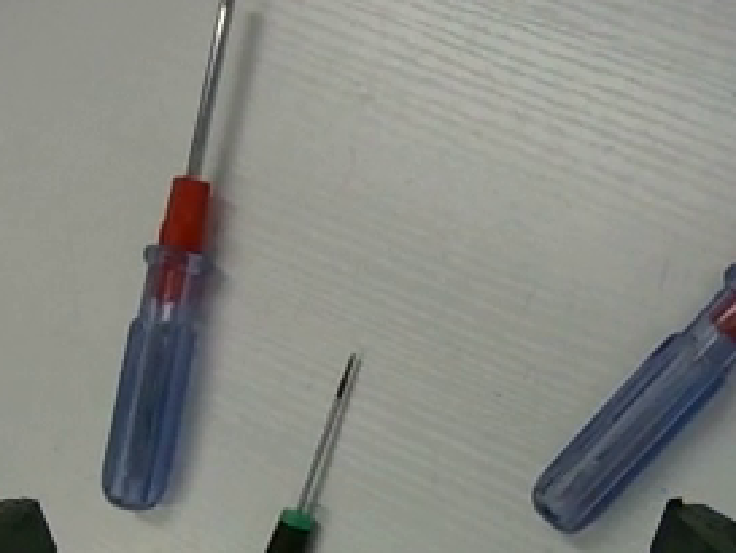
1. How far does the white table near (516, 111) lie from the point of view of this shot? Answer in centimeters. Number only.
30.5
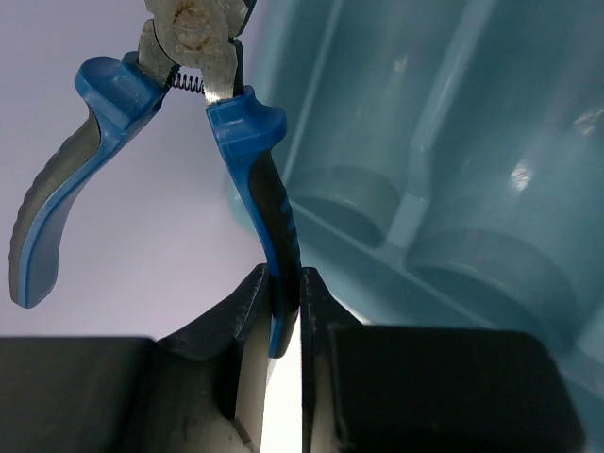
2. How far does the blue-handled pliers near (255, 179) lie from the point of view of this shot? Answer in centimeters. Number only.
10.5
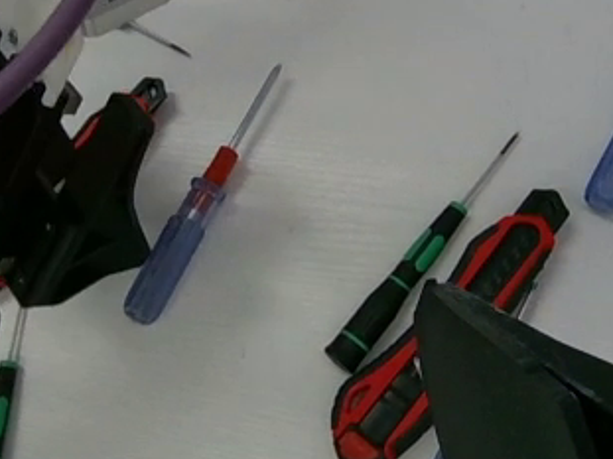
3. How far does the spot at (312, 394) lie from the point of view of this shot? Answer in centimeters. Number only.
37.8
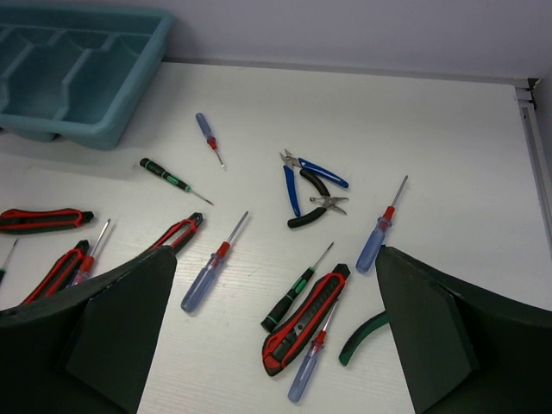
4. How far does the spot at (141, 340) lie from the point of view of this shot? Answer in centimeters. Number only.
11.4
